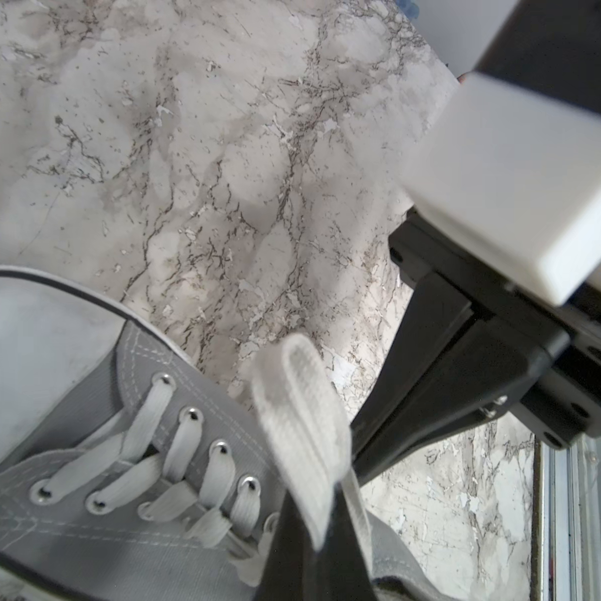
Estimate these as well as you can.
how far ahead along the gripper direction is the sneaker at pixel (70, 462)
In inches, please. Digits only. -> 0.5
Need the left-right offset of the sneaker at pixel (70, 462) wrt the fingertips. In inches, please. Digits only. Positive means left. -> 3.0
